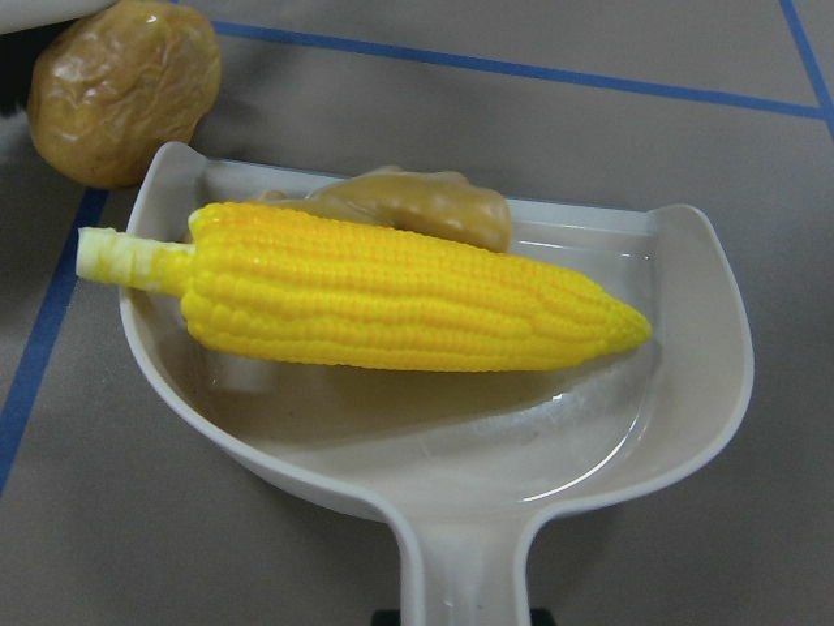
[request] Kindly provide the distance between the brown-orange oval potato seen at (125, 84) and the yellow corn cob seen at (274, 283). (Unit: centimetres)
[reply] approx 12.6 centimetres
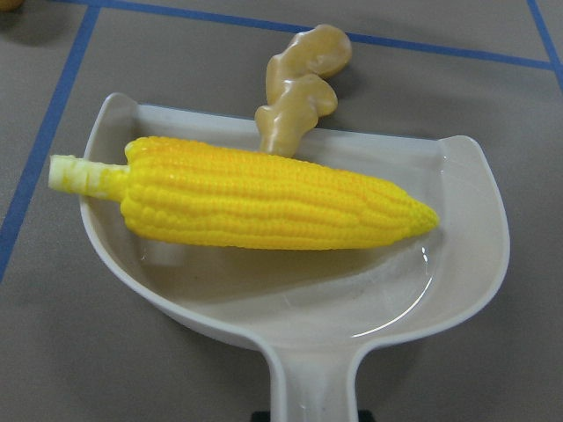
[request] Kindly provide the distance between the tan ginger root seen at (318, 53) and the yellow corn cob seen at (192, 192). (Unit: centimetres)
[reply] approx 16.5 centimetres
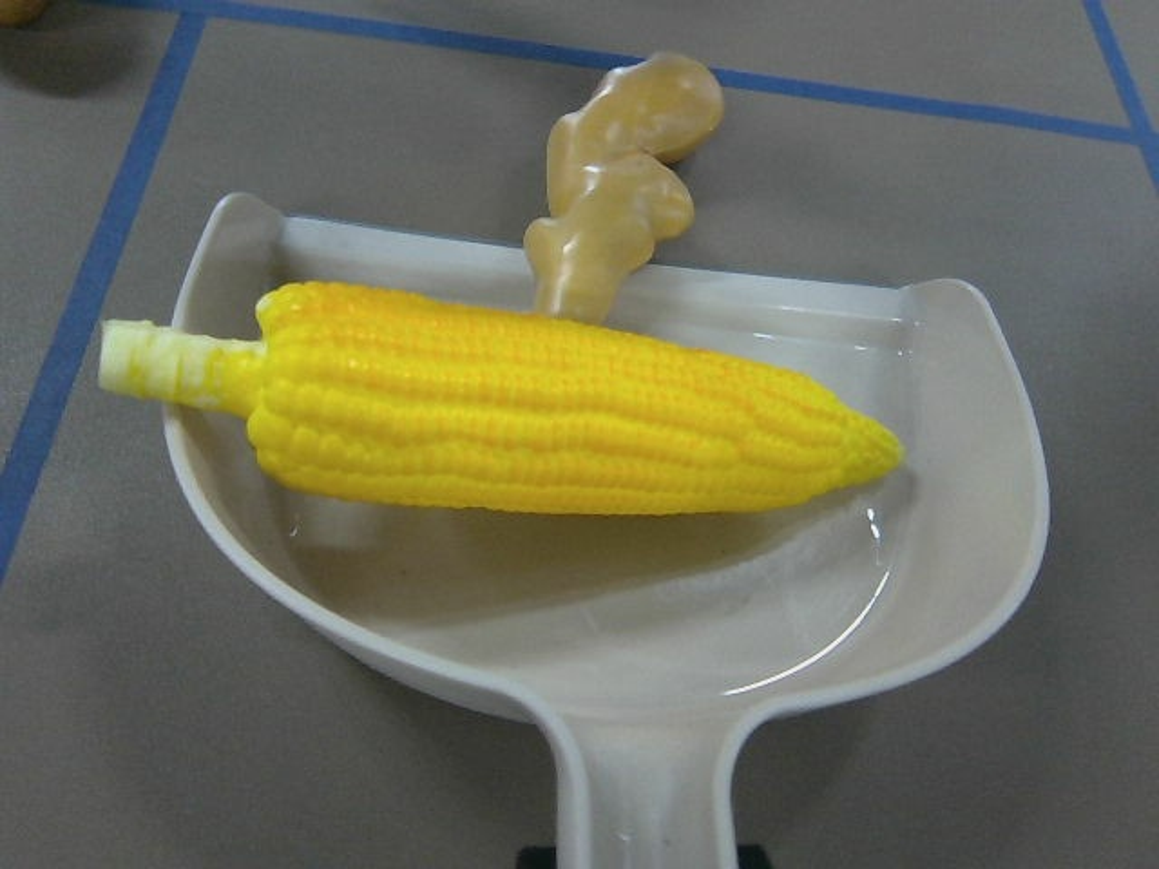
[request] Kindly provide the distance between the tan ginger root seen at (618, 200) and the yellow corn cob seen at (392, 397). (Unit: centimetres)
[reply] approx 11.9 centimetres
